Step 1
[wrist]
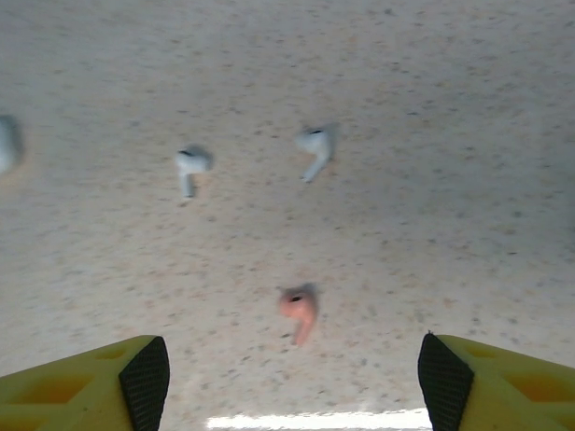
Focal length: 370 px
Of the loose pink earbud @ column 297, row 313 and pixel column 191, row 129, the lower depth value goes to the loose pink earbud @ column 297, row 313.
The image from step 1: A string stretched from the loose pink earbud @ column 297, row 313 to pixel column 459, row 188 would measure 11.6cm.
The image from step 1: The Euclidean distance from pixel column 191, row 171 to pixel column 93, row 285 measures 11.3cm.
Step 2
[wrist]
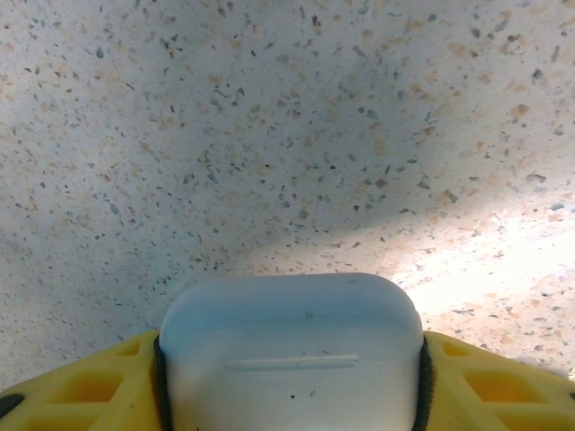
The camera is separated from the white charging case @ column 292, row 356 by 7.3cm.
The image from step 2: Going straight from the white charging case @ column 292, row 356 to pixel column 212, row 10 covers 9.8cm.
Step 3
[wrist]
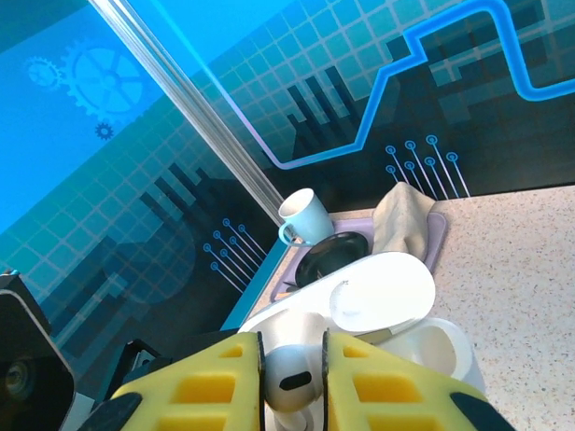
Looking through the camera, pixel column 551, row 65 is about 43.0cm away.
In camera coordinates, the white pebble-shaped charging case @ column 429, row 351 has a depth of 9.6cm.
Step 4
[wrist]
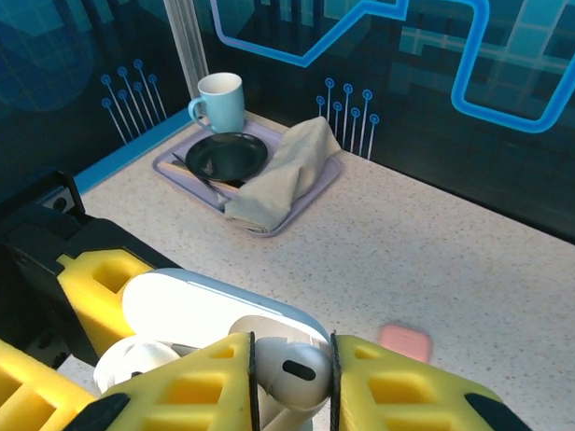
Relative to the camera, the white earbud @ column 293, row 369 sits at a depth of 8.3cm.
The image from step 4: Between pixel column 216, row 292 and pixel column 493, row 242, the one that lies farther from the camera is pixel column 493, row 242.
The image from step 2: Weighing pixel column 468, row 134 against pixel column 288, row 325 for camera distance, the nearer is pixel column 288, row 325.
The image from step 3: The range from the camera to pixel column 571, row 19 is 39.3cm.
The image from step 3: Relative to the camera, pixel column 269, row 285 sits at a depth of 77.3cm.
